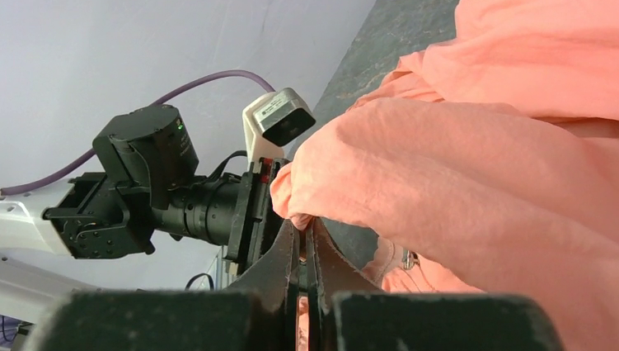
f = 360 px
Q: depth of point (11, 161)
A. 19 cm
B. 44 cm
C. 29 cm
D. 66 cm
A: D
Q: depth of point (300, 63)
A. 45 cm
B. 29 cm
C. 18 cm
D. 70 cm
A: D
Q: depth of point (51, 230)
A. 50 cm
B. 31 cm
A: B
